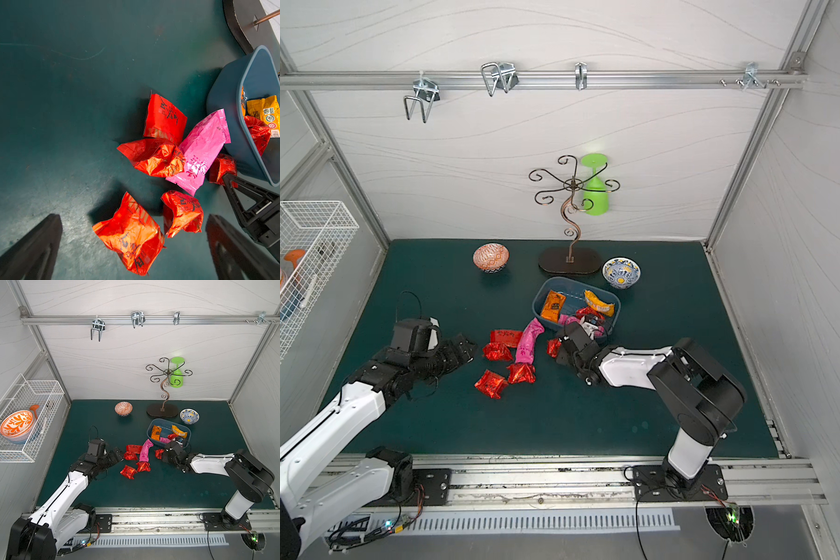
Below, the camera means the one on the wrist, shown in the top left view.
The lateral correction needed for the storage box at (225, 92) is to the right.
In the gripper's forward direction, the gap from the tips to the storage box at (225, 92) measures 19.3 cm.
